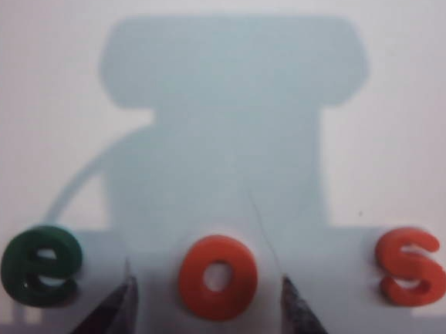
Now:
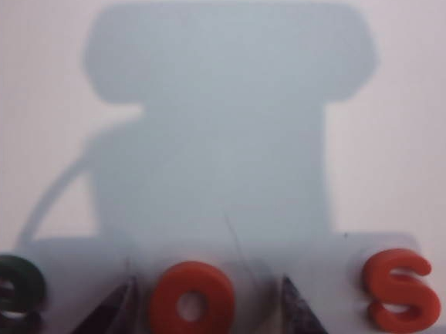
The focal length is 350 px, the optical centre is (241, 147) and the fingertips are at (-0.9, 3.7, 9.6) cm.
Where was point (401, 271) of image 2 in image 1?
[412, 248]
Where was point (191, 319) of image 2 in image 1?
[217, 289]
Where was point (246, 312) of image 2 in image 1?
[268, 282]
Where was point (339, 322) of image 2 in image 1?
[353, 297]
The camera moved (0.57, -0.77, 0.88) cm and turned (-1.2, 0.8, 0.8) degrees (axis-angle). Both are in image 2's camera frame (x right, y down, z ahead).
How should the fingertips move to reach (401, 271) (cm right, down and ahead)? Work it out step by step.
Same point in image 1: (412, 248)
Lens distortion: small
Corrected for the turn = (412, 248) rotated by (1.2, -0.8, -0.8) degrees = (406, 237)
Parallax in y = 237 − 271 = -34 px
Pixels from centre = 237 − 147 = 90 px
Depth = (focal length × move down − pixels from centre × move ahead) / parallax = (350 × (-0.77) − 90 × 0.88) / (-34) = (-269.5 − 79.2) / (-34) = -348.7 / (-34) = 10.3 cm
Right of the camera = (x − centre x) × depth / focal length = (401 − 241) × 10.3 / 350 = 4.7 cm
Down from the camera = (y − centre y) × depth / focal length = (271 − 147) × 10.3 / 350 = 3.6 cm
Offset = (right, down, depth) − fingertips = (4.7, 3.6, 10.3) − (-0.9, 3.7, 9.6) = (5.6, -0.1, 0.7) cm
Between the fingers? no
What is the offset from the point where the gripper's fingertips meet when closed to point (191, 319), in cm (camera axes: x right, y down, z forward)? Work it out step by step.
Same point in image 1: (217, 289)
Lens distortion: small
Corrected for the turn = (217, 289) rotated by (1.2, -0.8, -0.8) degrees = (214, 281)
Parallax in y = 281 − 319 = -38 px
Pixels from centre = 281 − 147 = 134 px
Depth = (focal length × move down − pixels from centre × move ahead) / parallax = (350 × (-0.77) − 134 × 0.88) / (-38) = (-269.5 − 117.92) / (-38) = -387.42 / (-38) = 10.2 cm
Right of the camera = (x − centre x) × depth / focal length = (191 − 241) × 10.2 / 350 = -1.5 cm
Down from the camera = (y − centre y) × depth / focal length = (319 − 147) × 10.2 / 350 = 5.0 cm
Offset = (right, down, depth) − fingertips = (-1.5, 5.0, 10.2) − (-0.9, 3.7, 9.6) = (-0.6, 1.3, 0.6) cm
Between the fingers? maybe
